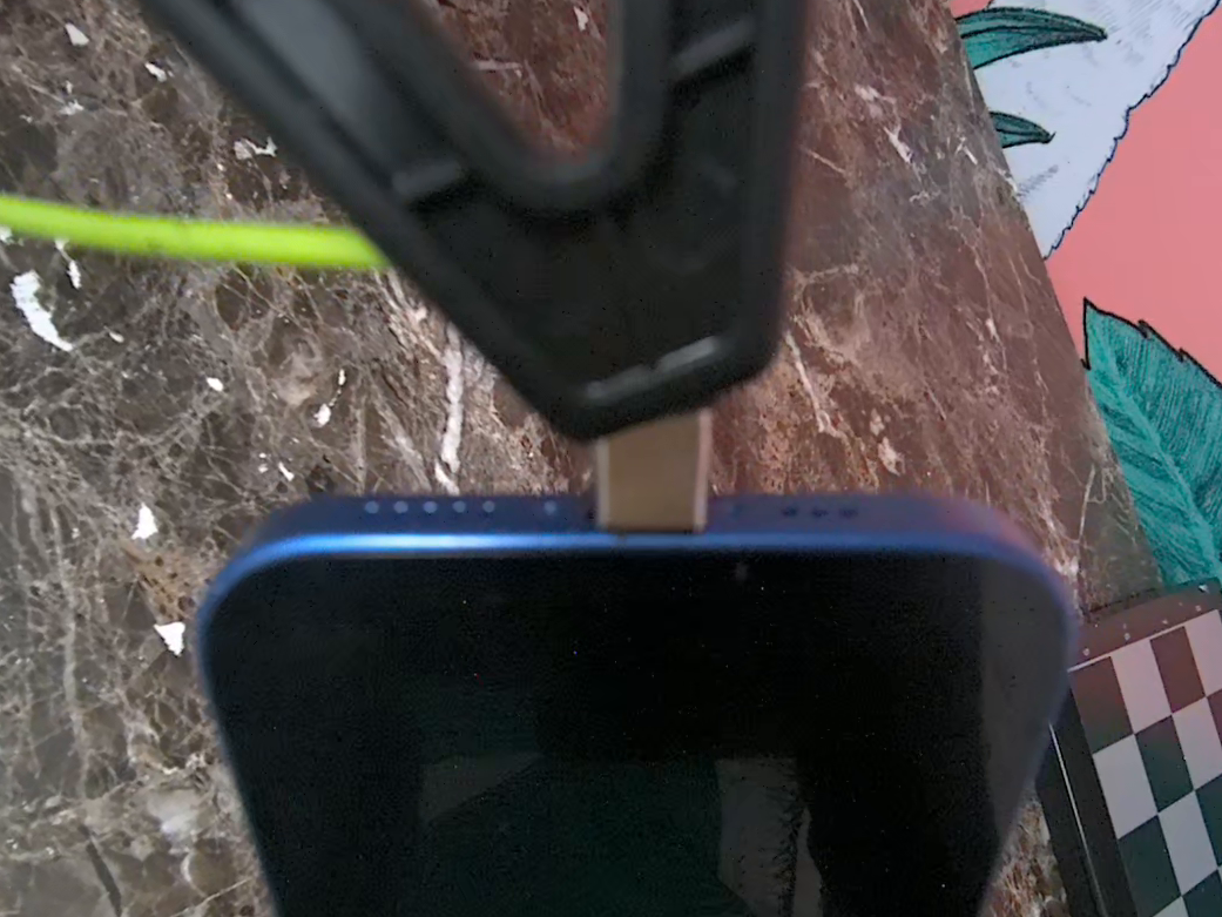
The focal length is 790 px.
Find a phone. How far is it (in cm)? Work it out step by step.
Pixel: (763, 762)
Edges: (260, 857), (997, 857)
Apparent size = 997 - 260 = 737 px
Actual size: about 6.8 cm
Distance = focal length * actual size / apparent size = 790 * 6.8 / 737 = 7.3 cm
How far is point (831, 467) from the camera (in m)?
0.326
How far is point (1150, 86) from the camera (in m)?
0.412
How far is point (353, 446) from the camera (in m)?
0.235
